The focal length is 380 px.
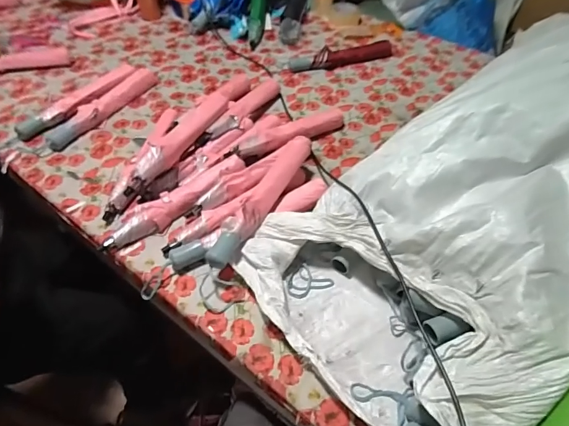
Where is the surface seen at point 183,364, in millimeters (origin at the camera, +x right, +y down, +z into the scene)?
(-312, 471, 1191)

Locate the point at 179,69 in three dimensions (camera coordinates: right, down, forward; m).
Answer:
(-0.304, -0.414, 1.106)

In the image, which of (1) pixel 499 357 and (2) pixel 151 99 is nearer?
(1) pixel 499 357

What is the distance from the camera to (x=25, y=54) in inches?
41.53

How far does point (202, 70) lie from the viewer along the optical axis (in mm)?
1114

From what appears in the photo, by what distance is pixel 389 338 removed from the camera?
0.617 meters

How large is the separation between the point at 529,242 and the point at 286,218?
0.379 m

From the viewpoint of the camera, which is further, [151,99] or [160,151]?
[151,99]

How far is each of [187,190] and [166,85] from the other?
43.6 cm

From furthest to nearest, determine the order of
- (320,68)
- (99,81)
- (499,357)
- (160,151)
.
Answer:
(320,68) > (99,81) > (160,151) > (499,357)

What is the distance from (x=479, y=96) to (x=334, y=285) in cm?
42.5

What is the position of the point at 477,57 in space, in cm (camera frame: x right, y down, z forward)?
(61.9, -49.8, 122.9)

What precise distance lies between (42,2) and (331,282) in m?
1.401

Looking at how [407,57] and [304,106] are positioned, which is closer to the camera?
[304,106]

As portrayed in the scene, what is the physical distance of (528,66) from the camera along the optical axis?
2.231 feet

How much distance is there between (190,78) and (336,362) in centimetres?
86.0

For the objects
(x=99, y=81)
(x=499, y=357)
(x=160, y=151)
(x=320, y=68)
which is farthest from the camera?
(x=320, y=68)

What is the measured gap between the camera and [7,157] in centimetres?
84.3

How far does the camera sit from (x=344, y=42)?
122.8 cm

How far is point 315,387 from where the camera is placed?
561mm

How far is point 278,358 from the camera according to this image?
589mm

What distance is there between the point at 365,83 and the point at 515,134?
54.2 centimetres

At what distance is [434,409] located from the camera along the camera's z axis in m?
0.446
